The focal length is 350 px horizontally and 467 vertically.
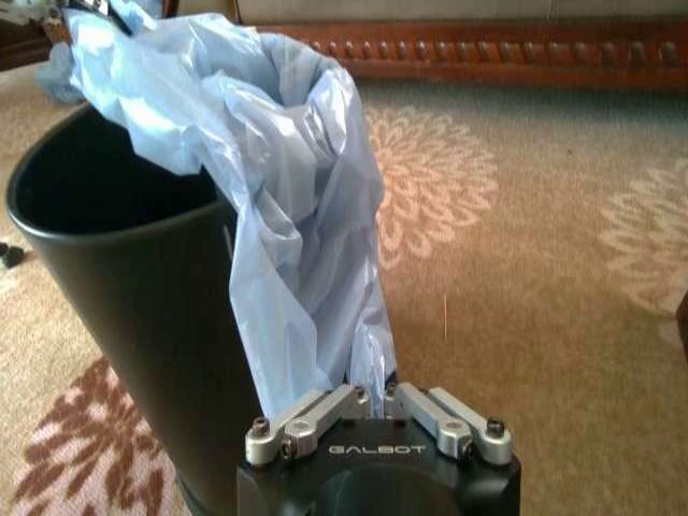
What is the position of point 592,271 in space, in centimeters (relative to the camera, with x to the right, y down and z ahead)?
(32.6, 0.7, 46.1)

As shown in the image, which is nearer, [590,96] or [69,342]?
[69,342]

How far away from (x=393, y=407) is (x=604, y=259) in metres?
0.452

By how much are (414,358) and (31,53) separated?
2.124 meters

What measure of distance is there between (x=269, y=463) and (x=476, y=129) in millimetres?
732

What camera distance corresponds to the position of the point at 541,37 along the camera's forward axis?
60.7 cm

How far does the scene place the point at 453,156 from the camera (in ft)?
2.232

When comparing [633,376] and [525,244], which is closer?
[633,376]

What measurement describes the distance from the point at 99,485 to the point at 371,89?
83.2 centimetres

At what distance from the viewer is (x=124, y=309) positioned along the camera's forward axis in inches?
6.93

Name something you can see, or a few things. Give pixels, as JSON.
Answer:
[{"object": "bag", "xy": [289, 215]}]

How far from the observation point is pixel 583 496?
30.8 cm

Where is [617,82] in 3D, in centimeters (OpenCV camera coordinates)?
(46.1, -23.3, 59.2)

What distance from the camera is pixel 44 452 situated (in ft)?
1.288

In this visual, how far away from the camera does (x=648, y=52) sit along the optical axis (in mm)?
561

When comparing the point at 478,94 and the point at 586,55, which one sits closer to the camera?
the point at 586,55

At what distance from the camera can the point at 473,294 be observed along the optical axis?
1.526 ft

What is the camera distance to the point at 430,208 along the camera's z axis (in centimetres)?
59.1
